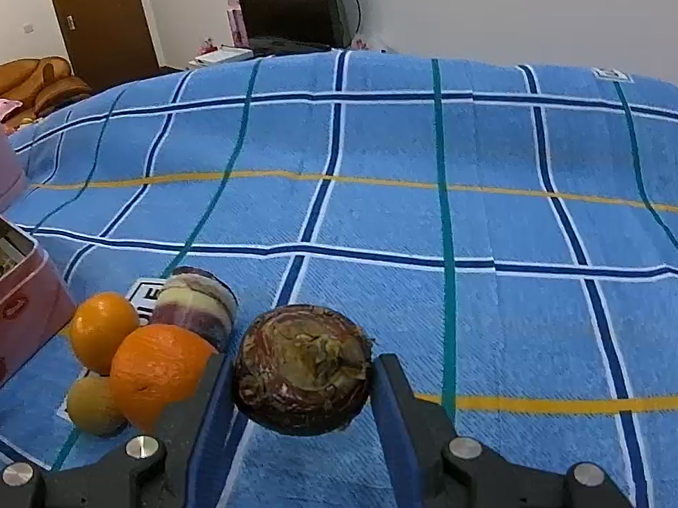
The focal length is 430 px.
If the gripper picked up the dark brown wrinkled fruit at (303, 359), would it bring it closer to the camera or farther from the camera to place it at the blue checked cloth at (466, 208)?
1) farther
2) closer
1
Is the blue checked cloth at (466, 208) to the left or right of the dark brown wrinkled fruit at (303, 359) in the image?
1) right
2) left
1
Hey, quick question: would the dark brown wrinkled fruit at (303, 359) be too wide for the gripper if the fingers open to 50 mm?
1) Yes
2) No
2
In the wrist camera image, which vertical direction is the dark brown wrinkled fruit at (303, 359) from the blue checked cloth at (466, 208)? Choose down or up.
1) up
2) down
2
